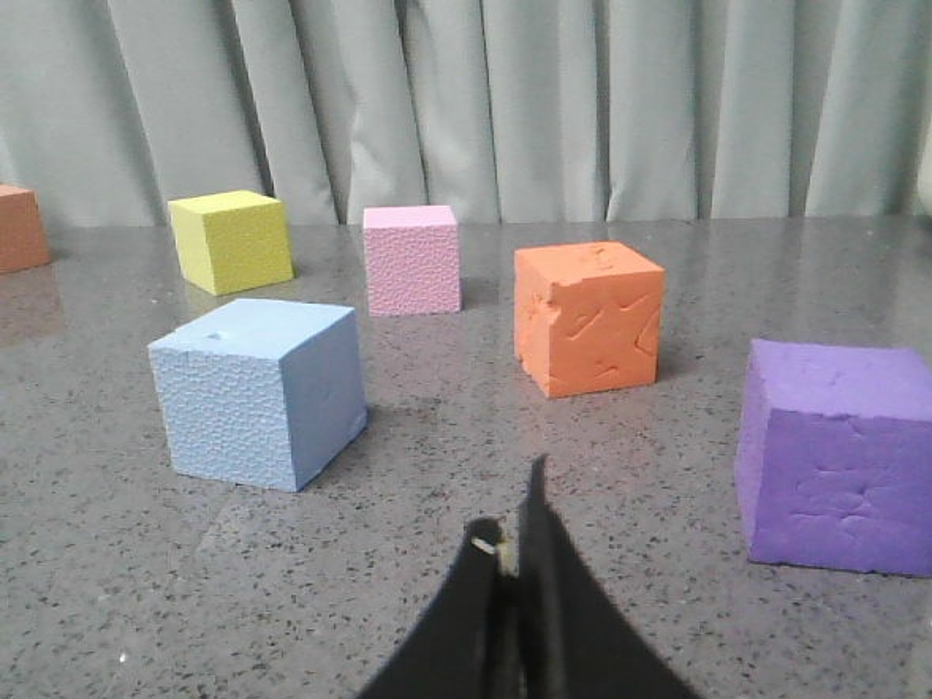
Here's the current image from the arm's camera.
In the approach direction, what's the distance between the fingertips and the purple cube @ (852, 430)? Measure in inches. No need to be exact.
5
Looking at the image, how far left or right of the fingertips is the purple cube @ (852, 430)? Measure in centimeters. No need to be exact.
right: 10
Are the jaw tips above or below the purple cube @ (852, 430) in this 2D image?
below
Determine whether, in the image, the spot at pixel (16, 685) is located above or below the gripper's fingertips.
below
